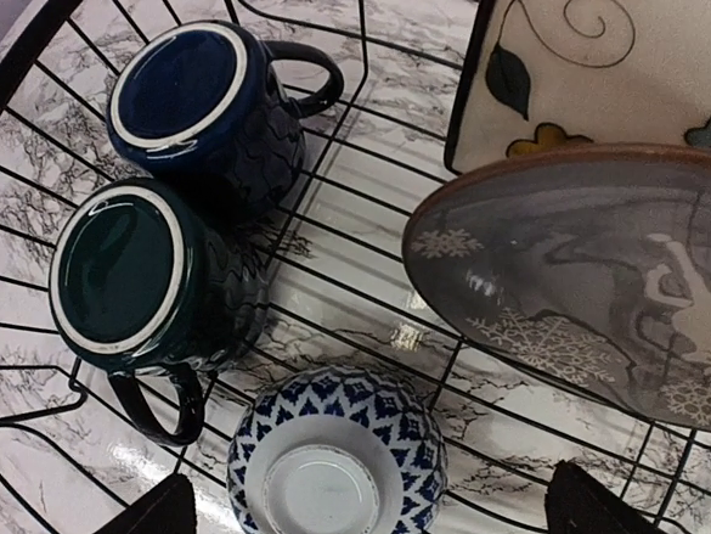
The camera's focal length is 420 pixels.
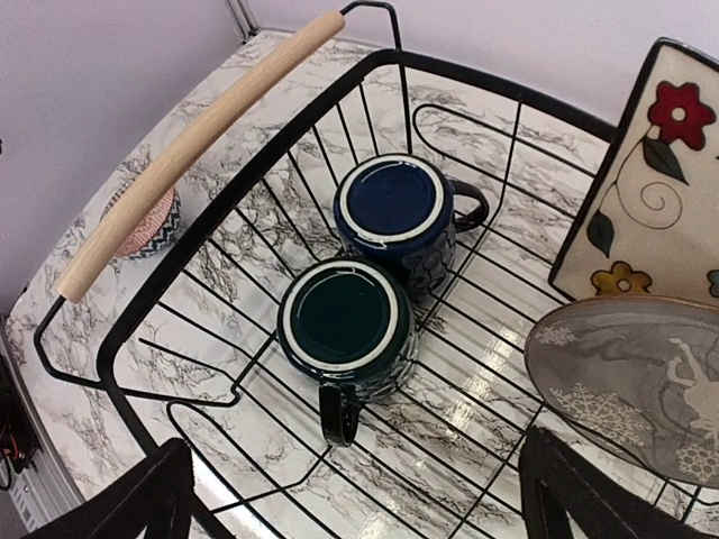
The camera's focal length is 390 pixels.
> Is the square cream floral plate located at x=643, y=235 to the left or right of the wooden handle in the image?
right
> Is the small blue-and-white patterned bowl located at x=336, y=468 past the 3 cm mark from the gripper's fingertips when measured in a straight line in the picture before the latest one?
yep
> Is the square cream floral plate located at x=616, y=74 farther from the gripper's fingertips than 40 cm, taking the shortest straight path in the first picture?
nope
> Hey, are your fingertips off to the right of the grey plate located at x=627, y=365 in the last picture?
nope
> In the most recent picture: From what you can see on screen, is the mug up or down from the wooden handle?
down
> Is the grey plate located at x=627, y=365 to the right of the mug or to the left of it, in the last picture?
right
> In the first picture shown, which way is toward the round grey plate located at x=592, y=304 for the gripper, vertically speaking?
up
